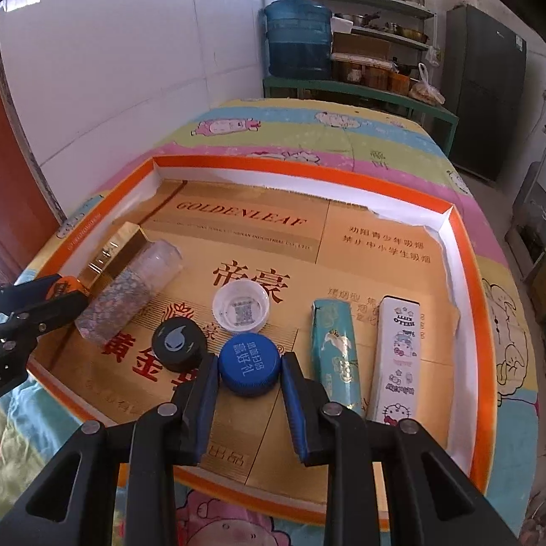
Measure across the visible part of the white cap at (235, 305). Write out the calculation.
Actual size ≈ 3.1 cm
Edge pixels: (211, 307), (270, 304)
Apparent size = √((270 − 211)² + (307 − 304)²) = 59 px
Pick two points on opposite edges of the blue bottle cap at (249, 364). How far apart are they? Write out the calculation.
Actual size ≈ 3.1 cm
Edge pixels: (249, 332), (249, 397)
Apparent size = 397 − 332 = 65 px
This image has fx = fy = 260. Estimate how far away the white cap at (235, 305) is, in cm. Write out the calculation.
Distance = focal length × actual size / apparent size = 260 × 3.1 / 59 = 13.7 cm
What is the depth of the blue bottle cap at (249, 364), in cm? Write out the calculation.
Distance = focal length × actual size / apparent size = 260 × 3.1 / 65 = 12.4 cm
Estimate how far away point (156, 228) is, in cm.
19.4
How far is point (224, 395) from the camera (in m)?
0.123
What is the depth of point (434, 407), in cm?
10.5
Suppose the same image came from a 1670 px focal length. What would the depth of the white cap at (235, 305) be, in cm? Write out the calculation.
Distance = focal length × actual size / apparent size = 1670 × 3.1 / 59 = 87.7 cm
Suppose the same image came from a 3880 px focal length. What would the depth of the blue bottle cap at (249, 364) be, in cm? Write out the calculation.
Distance = focal length × actual size / apparent size = 3880 × 3.1 / 65 = 185.0 cm
